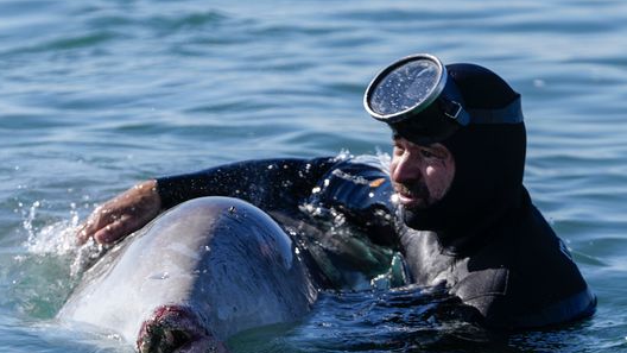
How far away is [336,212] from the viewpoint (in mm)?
15656

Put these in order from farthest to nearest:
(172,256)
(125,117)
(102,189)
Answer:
(125,117), (102,189), (172,256)

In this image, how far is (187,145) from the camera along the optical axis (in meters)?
21.3

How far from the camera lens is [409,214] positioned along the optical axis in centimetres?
1369

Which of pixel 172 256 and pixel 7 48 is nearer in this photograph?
pixel 172 256

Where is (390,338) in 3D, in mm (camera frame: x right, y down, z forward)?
(294, 620, 13334)

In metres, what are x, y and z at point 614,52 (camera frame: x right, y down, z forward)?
(2.26, -0.93, 26.13)

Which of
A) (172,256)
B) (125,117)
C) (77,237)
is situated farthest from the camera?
(125,117)

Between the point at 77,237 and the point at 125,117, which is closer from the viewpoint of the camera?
the point at 77,237

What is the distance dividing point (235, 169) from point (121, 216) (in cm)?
109

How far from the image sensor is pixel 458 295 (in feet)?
45.0

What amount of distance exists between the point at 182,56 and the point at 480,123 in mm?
12736

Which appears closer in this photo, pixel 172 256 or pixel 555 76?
pixel 172 256

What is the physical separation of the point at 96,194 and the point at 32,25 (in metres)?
9.32

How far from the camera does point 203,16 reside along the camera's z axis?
28319mm

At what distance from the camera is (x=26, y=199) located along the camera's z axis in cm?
1851

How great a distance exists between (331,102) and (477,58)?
8.14ft

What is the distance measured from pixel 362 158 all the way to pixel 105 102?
289 inches

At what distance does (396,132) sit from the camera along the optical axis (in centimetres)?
1352

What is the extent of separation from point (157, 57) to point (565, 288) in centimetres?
1243

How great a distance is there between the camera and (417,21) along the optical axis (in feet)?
92.1

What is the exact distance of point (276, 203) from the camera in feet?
52.1

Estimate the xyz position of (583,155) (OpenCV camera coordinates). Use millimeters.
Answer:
(1656, -131, 21288)
